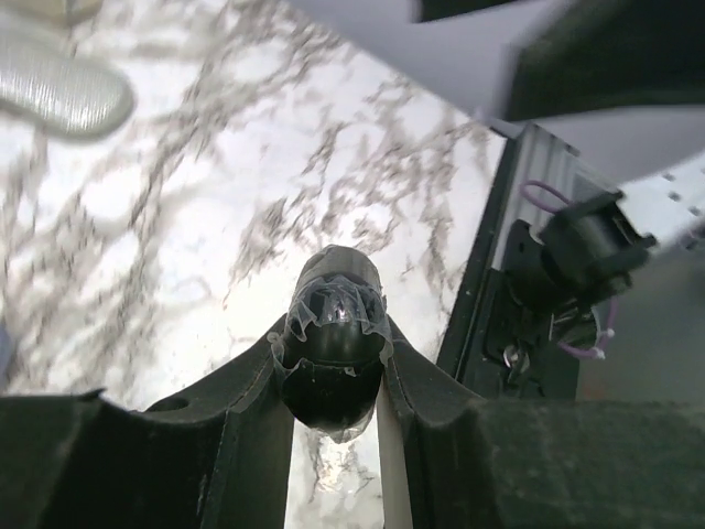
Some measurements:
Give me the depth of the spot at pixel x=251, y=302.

Roughly 38.0 centimetres

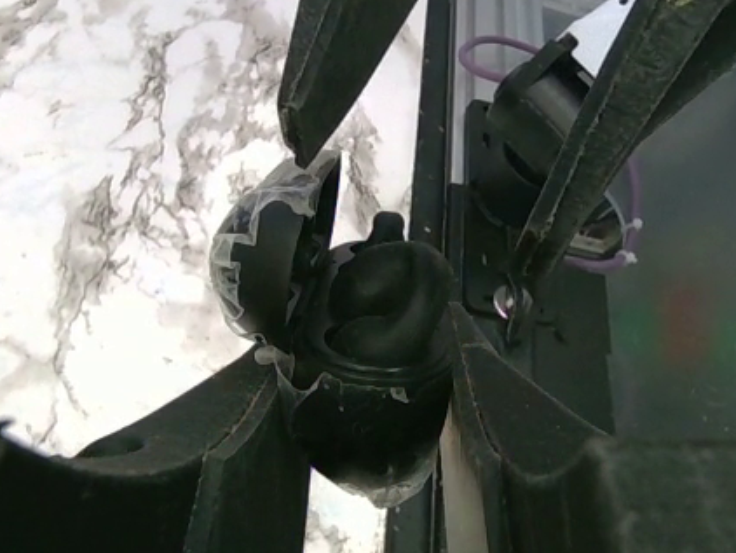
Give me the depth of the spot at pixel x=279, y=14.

Roughly 56.9 centimetres

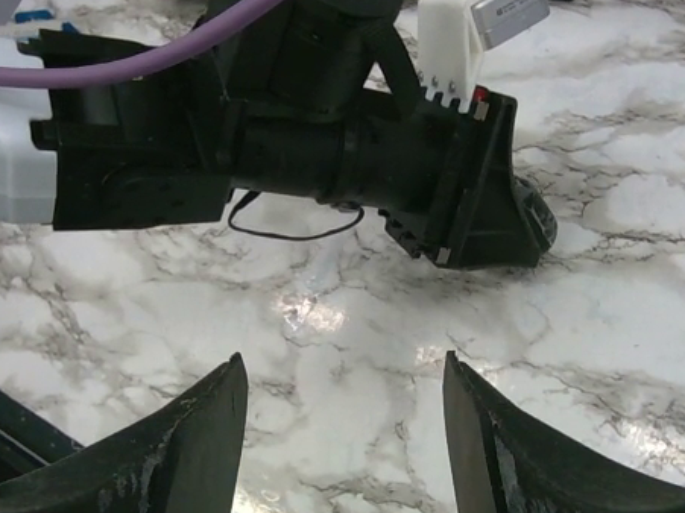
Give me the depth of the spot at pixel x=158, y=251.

Roughly 52.4 centimetres

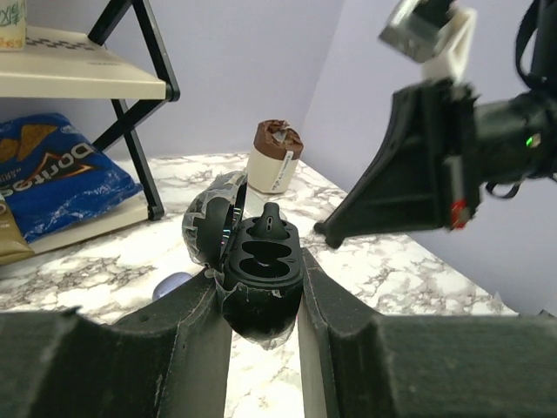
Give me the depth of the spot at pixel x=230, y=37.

Roughly 72.8 centimetres

